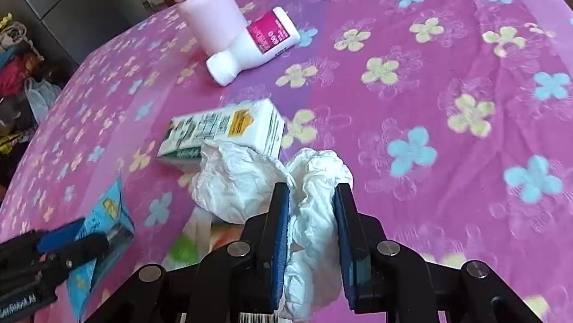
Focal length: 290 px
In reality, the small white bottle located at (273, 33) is 4 cm wide.
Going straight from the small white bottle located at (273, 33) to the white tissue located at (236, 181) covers 22 cm.
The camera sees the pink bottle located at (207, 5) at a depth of 31 cm.
